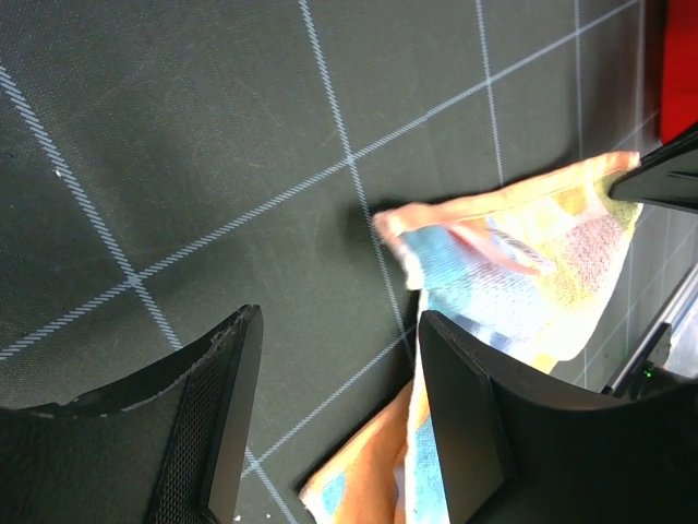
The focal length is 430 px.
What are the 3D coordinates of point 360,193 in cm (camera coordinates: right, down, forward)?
(0.5, -3.4, 20.5)

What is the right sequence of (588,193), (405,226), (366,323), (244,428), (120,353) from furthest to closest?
(588,193), (366,323), (405,226), (120,353), (244,428)

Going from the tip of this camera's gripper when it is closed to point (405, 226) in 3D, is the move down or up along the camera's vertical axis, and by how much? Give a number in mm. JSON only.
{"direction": "up", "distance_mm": 36}

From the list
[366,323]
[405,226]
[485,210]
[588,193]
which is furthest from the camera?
[588,193]

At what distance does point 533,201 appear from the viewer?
0.279 m

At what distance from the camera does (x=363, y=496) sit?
25.0cm

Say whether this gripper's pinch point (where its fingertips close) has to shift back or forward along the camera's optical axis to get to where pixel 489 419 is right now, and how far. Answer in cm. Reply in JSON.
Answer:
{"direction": "back", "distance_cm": 7.0}

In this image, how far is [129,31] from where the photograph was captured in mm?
133

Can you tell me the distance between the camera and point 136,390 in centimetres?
7.8

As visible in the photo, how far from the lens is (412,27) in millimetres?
201

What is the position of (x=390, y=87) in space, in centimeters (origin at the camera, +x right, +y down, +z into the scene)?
(1.9, -8.3, 20.1)

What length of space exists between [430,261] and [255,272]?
0.081 metres

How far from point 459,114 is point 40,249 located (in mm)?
204

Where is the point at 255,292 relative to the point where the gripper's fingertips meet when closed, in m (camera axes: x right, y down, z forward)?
(-0.037, -0.007, 0.032)

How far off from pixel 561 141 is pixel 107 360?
31.3 centimetres

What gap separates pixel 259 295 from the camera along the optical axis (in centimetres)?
18.3

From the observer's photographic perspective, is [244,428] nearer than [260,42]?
Yes

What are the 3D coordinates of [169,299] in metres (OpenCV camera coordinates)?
(-0.067, 0.013, 0.159)

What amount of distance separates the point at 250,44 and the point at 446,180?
0.423 ft

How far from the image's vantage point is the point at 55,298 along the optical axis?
0.136 metres

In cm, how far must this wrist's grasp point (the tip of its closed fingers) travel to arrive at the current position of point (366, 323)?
8.0

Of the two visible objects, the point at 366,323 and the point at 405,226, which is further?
the point at 366,323

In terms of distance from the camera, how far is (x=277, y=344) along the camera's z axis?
195 mm

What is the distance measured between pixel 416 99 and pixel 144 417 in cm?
19.4

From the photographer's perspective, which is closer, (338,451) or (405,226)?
(405,226)

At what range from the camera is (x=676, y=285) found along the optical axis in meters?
0.599
